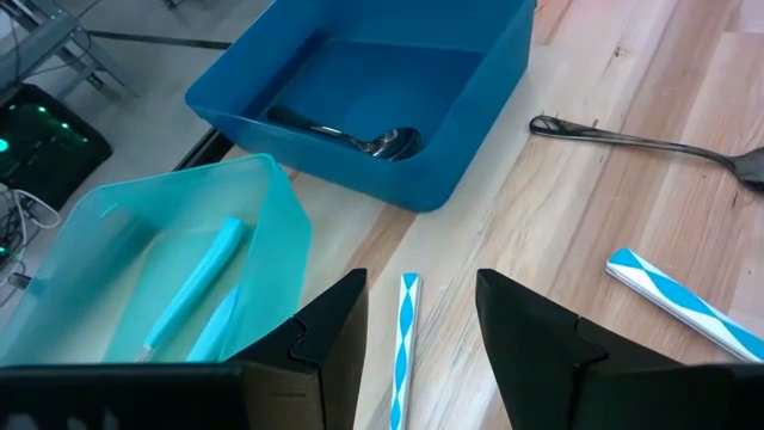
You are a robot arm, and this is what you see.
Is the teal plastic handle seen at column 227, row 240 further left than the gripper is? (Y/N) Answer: Y
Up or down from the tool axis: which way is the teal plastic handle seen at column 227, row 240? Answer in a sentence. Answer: The gripper should go down.
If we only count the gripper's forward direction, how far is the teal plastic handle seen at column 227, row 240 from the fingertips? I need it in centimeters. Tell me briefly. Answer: About 18.3 cm.
